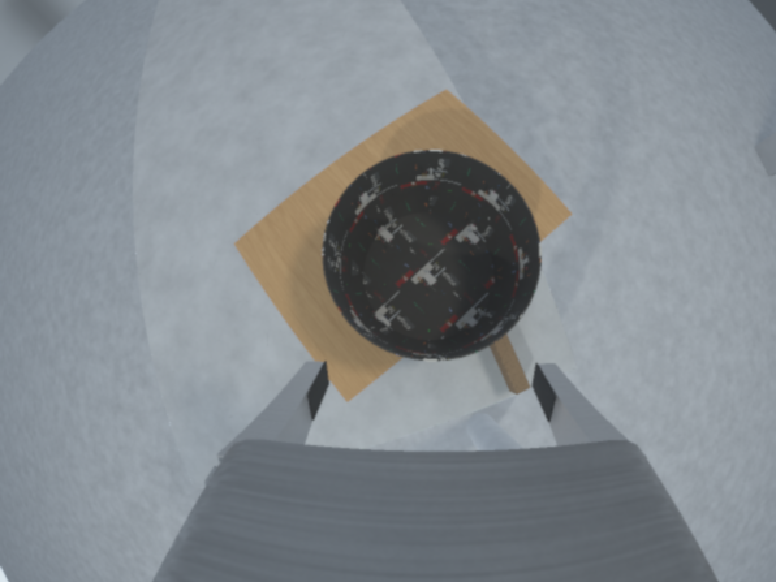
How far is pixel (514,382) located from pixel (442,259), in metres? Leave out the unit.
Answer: 0.19
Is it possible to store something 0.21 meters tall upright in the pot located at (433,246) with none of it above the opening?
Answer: nope
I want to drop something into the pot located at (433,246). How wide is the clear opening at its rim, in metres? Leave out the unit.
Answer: 0.22
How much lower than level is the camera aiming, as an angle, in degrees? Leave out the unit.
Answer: 80
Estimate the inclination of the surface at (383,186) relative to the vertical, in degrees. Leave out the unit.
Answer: 6
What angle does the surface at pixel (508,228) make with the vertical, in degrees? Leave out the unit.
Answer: 8
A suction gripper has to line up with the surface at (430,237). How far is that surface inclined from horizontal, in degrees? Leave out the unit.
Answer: 0
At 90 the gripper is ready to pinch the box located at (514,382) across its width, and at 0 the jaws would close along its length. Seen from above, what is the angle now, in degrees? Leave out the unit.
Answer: 65
